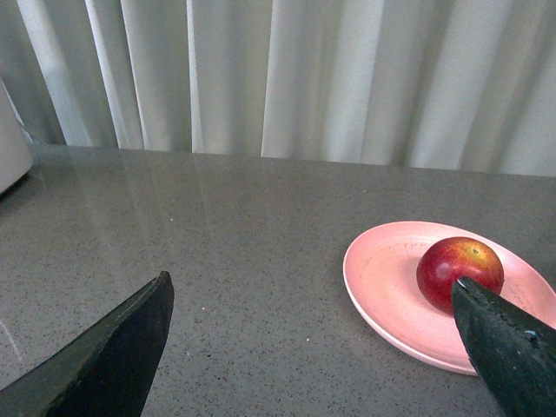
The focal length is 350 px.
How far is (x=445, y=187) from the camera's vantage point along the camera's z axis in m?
0.63

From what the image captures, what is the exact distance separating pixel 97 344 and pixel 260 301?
0.33 meters

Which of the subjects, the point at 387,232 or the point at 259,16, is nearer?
the point at 387,232

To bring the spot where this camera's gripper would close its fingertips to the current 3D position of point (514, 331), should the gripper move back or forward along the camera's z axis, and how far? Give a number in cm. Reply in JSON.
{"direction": "back", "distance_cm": 2.6}

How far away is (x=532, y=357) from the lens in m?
0.07

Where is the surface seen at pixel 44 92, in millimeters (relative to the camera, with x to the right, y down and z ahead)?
(-514, -268, 759)

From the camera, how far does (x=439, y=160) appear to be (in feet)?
2.28

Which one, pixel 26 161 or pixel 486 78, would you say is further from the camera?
pixel 26 161

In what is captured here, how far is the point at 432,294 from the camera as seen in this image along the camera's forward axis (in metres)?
0.36

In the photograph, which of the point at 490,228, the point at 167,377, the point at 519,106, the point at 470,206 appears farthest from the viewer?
the point at 519,106

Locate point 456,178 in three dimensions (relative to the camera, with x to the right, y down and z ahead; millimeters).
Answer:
(342, -68, 658)

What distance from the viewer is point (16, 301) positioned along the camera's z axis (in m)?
0.40

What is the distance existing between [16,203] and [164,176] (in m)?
0.25

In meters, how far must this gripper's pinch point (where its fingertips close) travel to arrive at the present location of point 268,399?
0.24

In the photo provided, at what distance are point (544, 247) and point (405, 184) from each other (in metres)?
0.23

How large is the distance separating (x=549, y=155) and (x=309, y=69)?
485mm

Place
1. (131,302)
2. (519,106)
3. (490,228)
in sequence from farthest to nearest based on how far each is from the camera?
(519,106), (490,228), (131,302)

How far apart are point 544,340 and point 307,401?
0.867 ft

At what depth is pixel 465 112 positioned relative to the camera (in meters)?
0.63

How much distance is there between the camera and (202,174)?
0.69 m

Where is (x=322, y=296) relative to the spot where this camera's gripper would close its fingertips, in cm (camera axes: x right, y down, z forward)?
(4.3, 7.4, 29.8)

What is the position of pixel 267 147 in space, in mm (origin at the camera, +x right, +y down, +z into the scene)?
(-21, -139, 726)

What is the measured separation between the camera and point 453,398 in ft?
0.98

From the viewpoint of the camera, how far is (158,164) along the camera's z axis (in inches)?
28.78

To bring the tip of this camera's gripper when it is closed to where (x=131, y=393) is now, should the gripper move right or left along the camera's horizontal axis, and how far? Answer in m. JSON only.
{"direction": "left", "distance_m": 0.043}

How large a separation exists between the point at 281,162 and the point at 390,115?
23.4 cm

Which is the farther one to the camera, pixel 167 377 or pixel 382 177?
pixel 382 177
